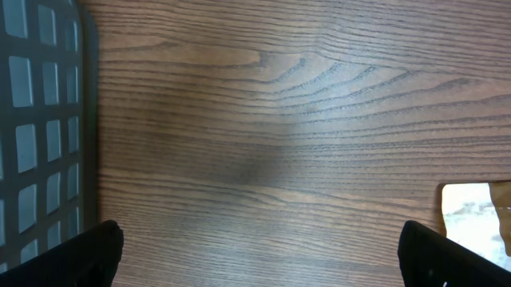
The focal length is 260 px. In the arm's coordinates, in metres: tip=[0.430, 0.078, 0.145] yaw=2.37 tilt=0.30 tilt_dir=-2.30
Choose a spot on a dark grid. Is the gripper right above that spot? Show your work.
Dark grid: pixel (27, 48)
Spot straight below the gripper: (257, 154)
Offset right in the picture ≈ -0.125 m
Offset up in the picture ≈ 0.075 m
Picture right, in the arm's axes = (cos(yaw), sin(yaw)) = (cos(2.37), sin(2.37)) = (-0.717, 0.697)
Picture up, in the arm's axes = (-sin(yaw), cos(yaw)) = (-0.697, -0.717)
Move = offset right × picture right + offset up × picture up = -0.125 × (-0.717, 0.697) + 0.075 × (-0.697, -0.717) = (0.037, -0.141) m
Target = tip + move = (0.430, 0.078) + (0.037, -0.141) = (0.467, -0.063) m
Distance to move = √(0.037² + (-0.141)²) = 0.146 m
Lined up (within 0.02 m)? 0.146 ≥ 0.02, so no
